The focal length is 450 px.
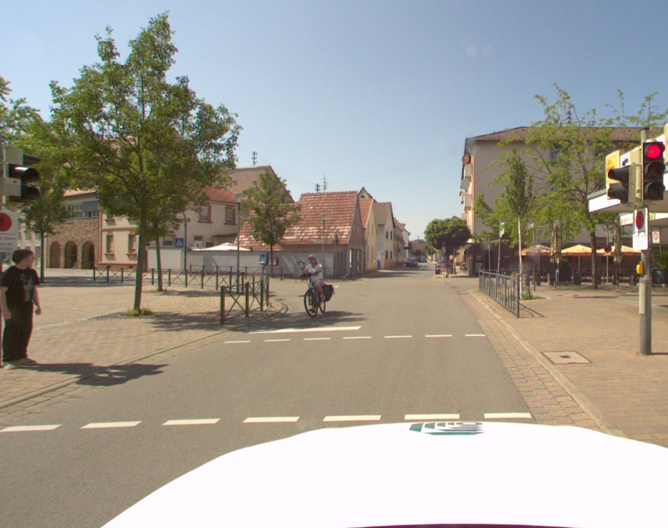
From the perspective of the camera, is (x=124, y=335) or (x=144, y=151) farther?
(x=144, y=151)

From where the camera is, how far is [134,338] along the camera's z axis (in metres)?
9.87

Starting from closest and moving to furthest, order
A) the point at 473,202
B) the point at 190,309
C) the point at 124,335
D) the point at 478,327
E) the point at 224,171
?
the point at 478,327 → the point at 124,335 → the point at 224,171 → the point at 190,309 → the point at 473,202

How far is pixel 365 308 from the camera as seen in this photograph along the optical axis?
567 inches

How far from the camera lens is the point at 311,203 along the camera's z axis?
4315 centimetres

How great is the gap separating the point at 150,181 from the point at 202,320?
4.73m

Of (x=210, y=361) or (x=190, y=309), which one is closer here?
(x=210, y=361)

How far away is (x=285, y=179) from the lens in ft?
120

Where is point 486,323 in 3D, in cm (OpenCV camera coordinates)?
(340, 132, 949)

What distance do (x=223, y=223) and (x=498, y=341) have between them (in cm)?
4605

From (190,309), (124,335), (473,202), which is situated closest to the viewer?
(124,335)

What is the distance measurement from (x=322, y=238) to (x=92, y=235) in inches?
963

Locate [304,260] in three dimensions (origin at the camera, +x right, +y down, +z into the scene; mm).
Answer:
(-1846, -287, 35726)

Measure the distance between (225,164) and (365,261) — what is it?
32375 millimetres

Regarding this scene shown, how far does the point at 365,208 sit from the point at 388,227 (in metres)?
13.6

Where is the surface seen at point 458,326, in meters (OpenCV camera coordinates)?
(2.63, 1.30, 9.06)

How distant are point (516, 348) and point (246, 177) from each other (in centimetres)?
4865

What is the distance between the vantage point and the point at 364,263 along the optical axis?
45.1m

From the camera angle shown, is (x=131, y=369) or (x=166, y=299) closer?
(x=131, y=369)

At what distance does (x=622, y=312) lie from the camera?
9534mm

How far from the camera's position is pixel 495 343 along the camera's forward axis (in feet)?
23.4

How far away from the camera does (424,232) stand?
3814 cm

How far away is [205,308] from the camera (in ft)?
51.7
